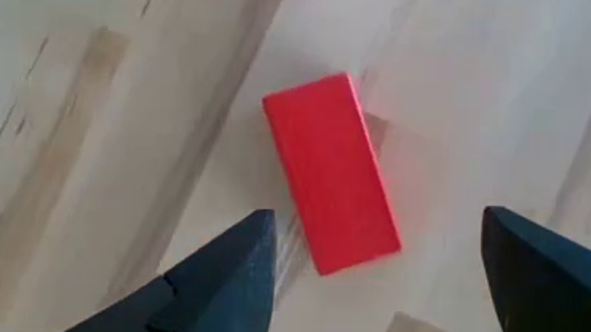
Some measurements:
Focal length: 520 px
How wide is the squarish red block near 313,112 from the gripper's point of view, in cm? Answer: 2.8 centimeters.
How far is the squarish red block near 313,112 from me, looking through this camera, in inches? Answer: 6.5 inches.
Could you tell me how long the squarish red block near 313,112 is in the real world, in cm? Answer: 6.0 centimeters.
